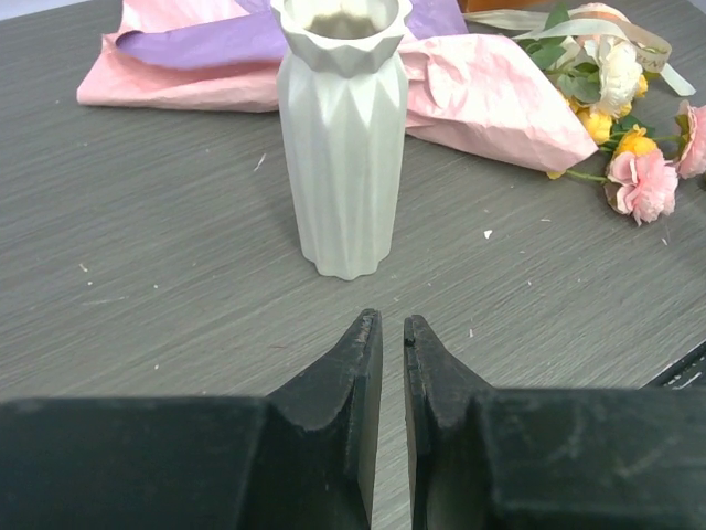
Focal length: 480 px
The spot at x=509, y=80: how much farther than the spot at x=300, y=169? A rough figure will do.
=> Around 5 inches, I think.
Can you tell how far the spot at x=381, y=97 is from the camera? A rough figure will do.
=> It's roughly 10 inches from the lens.
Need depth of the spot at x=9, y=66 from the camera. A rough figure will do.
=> Its depth is about 22 inches.
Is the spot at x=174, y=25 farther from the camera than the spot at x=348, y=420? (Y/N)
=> Y
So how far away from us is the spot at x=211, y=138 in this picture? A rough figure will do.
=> Its depth is about 20 inches.
